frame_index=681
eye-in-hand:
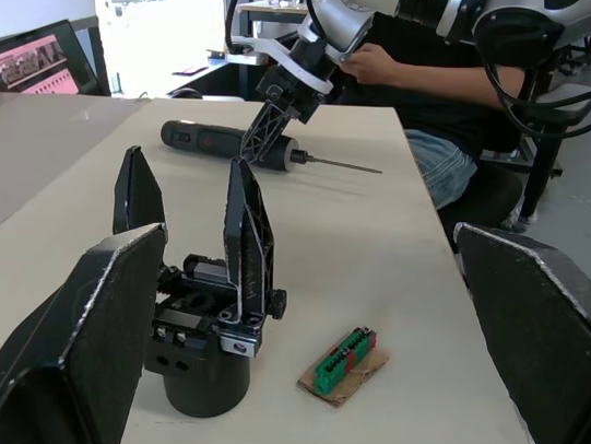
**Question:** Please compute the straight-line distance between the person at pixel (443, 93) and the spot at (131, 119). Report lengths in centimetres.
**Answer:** 65 cm or so.

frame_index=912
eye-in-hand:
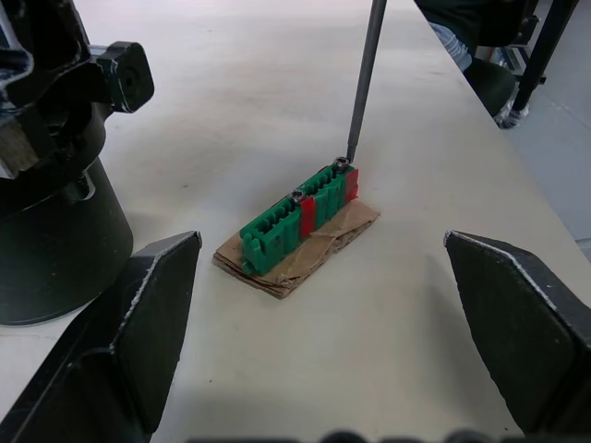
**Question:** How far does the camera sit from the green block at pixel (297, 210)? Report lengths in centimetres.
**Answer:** Around 11 cm.

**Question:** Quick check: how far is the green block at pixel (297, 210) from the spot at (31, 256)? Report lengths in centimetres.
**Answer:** It's about 7 cm.

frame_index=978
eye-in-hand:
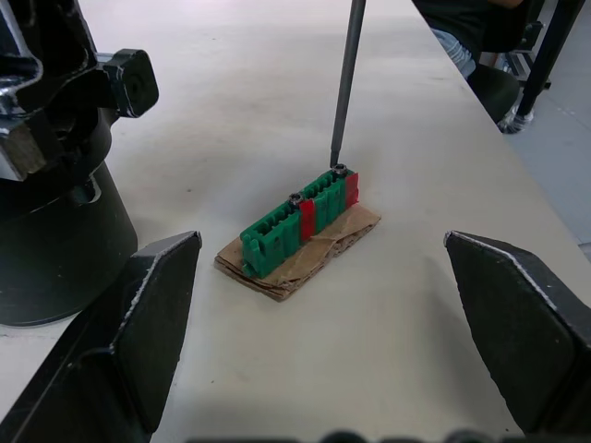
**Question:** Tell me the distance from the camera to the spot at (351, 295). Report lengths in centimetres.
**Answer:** Roughly 11 cm from the viewpoint.

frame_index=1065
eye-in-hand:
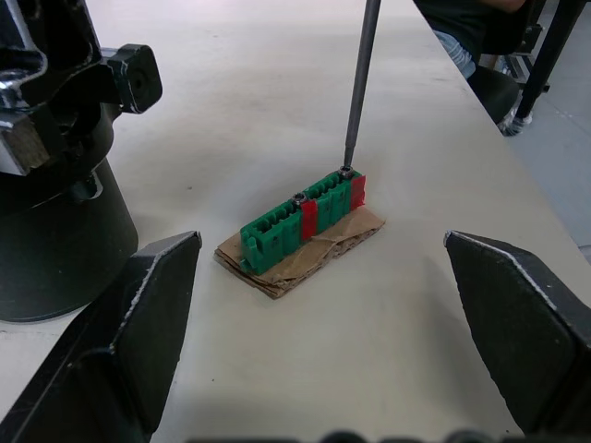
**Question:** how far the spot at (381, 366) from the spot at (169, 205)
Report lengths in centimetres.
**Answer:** About 9 cm apart.

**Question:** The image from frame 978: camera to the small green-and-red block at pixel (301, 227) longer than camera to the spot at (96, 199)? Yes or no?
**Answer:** yes

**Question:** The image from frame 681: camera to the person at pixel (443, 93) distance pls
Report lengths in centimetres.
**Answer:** Close to 93 cm.

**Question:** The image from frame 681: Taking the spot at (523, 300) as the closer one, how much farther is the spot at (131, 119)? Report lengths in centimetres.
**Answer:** It's 49 cm deeper.

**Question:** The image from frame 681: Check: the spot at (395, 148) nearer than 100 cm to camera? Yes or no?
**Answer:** yes

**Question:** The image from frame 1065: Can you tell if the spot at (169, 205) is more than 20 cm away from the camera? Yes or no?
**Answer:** no

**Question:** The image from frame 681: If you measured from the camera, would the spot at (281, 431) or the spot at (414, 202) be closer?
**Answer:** The spot at (281, 431) is in front.

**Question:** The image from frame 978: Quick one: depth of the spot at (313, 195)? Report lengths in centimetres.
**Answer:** The spot at (313, 195) sits about 12 cm away.

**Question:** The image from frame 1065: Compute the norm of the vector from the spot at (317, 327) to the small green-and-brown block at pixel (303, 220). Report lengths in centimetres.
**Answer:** Roughly 3 cm.

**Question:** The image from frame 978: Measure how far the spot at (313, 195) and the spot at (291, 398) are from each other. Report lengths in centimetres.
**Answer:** roughly 6 cm

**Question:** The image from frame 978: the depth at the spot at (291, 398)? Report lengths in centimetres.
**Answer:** Close to 9 cm.

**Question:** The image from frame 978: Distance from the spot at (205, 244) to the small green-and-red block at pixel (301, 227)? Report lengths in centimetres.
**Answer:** Looks like 3 cm.

